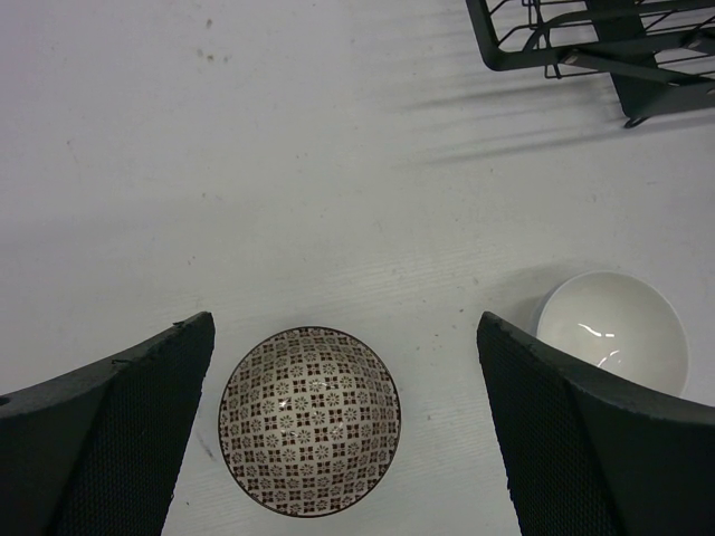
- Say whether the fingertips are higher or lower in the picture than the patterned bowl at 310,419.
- Higher.
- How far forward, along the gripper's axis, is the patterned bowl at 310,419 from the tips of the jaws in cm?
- 5.4 cm.
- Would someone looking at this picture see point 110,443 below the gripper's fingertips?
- Yes.
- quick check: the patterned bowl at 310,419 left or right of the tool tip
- Left.
